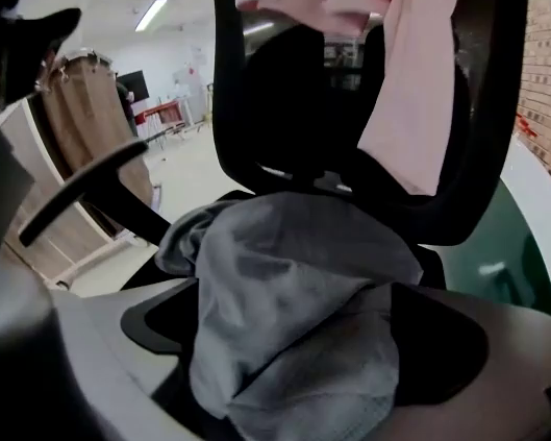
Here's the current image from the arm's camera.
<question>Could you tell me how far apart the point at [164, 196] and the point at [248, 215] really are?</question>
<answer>~227.9 centimetres.</answer>
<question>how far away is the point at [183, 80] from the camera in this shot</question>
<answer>~284.7 centimetres.</answer>
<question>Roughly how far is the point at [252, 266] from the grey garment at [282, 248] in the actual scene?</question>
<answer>~3.3 centimetres.</answer>
